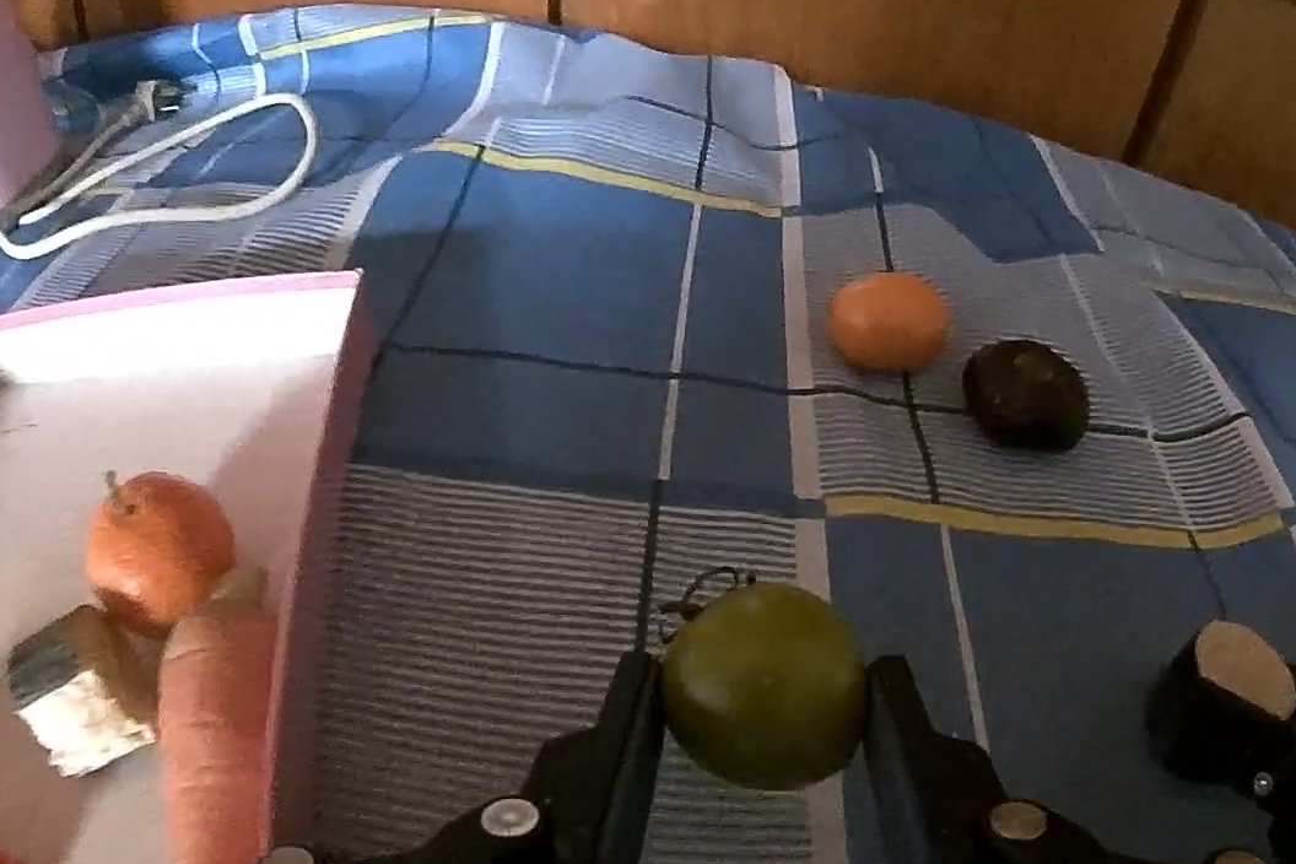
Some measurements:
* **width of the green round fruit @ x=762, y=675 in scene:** 3.1 cm
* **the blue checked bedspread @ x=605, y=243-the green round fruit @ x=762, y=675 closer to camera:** The green round fruit
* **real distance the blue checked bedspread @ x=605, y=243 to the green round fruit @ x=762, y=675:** 20.9 cm
